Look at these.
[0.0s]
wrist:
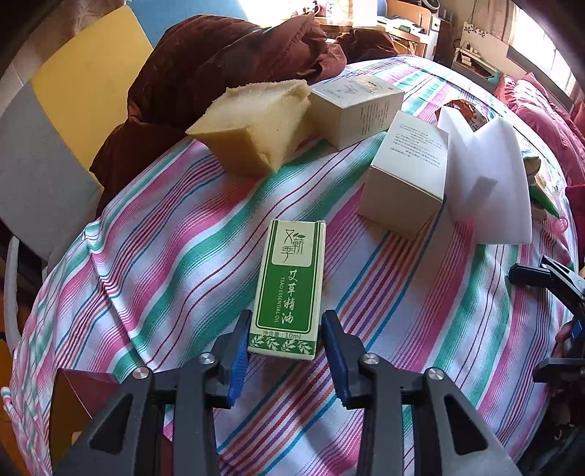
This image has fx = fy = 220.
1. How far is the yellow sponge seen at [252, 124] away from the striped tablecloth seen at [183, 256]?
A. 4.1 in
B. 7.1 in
A
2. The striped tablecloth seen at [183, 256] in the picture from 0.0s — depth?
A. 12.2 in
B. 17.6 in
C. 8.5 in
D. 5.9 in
D
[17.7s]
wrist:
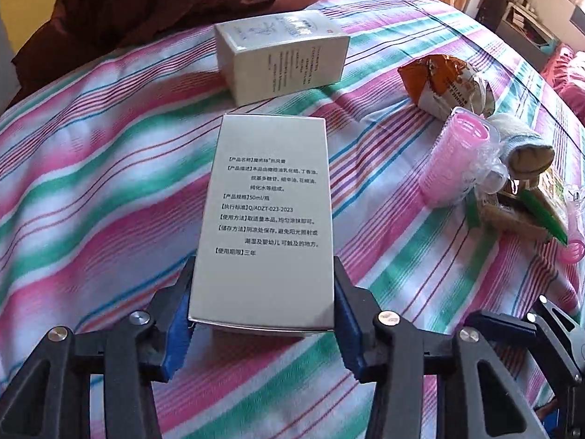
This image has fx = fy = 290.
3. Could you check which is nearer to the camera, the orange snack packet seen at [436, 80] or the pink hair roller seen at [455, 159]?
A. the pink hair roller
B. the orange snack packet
A
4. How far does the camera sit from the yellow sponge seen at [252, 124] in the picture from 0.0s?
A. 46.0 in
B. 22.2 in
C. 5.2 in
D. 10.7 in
C
